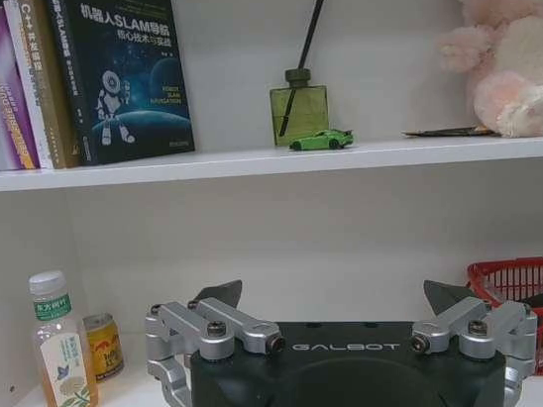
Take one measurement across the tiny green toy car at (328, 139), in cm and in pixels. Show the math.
True size ≈ 7.7 cm
Opposite edges: (291, 142), (353, 137)
Size in pixels = sqrt((353 - 291)^2 + (142 - 137)^2) = 62 px
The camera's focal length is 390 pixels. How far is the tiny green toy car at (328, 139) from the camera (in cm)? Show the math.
Distance from the camera = focal length * true size / size in pixels = 390 * 7.7 / 62 = 48.4 cm
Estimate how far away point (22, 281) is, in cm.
59.9
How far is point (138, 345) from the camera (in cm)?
71.3
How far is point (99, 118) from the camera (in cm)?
49.7
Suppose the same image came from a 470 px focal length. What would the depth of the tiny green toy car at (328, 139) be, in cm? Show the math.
Distance from the camera = focal length * true size / size in pixels = 470 * 7.7 / 62 = 58.4 cm
